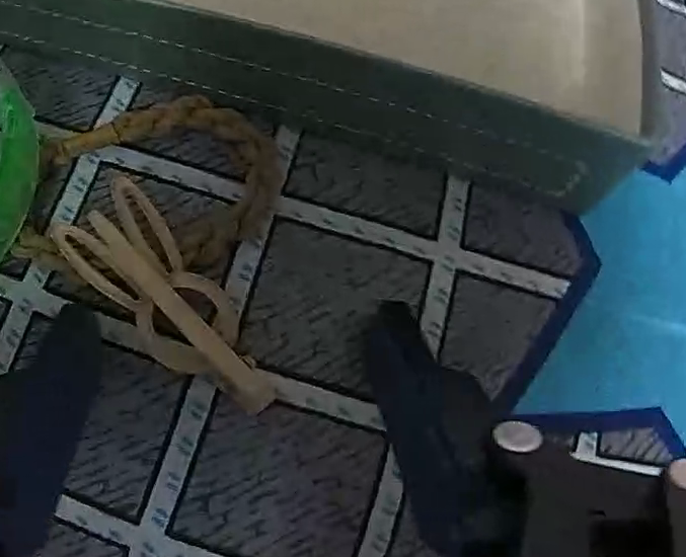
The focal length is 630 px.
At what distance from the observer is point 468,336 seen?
0.447 feet

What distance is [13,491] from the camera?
0.067 meters

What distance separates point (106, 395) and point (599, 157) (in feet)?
0.376

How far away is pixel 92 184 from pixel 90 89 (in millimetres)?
28

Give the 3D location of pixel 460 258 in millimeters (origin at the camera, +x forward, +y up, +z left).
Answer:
(142, 4, -27)

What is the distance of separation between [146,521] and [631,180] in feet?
0.473

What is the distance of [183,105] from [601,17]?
0.124 m

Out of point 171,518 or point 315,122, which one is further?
point 315,122

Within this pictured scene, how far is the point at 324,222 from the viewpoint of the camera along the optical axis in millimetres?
140

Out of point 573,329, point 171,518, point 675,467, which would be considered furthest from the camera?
point 573,329

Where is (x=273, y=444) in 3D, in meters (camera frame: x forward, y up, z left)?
(0.123, -0.034, 0.013)

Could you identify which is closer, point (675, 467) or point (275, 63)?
point (675, 467)

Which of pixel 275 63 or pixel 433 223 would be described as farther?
pixel 433 223

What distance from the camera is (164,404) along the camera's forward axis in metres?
0.122

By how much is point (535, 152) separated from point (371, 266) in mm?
44

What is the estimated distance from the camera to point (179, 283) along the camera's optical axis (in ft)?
0.409

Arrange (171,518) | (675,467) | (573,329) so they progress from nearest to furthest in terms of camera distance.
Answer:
1. (675,467)
2. (171,518)
3. (573,329)

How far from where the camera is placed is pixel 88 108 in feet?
0.459

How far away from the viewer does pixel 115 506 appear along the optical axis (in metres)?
0.113

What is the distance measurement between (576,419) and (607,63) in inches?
3.63

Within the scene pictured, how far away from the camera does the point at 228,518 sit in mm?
117

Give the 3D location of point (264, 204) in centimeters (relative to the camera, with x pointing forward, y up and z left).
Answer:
(13.7, 1.7, 1.7)

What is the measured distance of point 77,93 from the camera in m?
0.141
